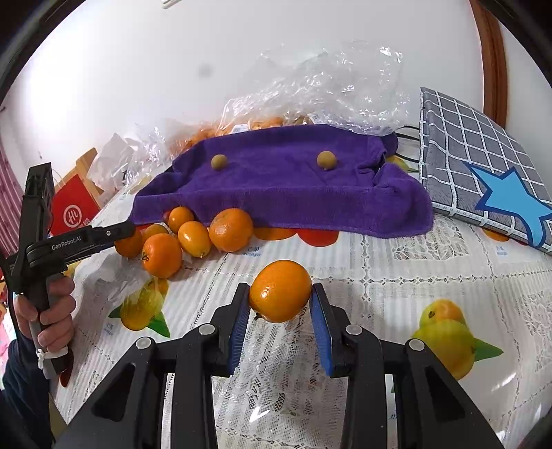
Prompt: Where the smaller orange citrus fruit located at column 194, row 240 currently is, that's where the small round orange fruit located at column 280, row 290 should go; what's the move in the camera's left/right, up/down and forward/back directions? (Unit: centimeters)
Response: 7.8cm left; 2.2cm up; 8.0cm forward.

Prompt: In camera depth, does carrying the smaller orange citrus fruit located at column 194, row 240 to the purple terry towel located at column 273, row 178 take it farther from the lens or closer to the lens?
Response: Farther.

Prompt: Moving the purple terry towel located at column 273, row 178 toward the small round orange fruit located at column 280, row 290: up or down, as seen in the picture?
Response: Down.

Prompt: With the gripper fingers opening to 5.7cm, is the small round orange fruit located at column 280, row 290 narrow enough to fit between them? Reply YES or NO.
Response: YES.

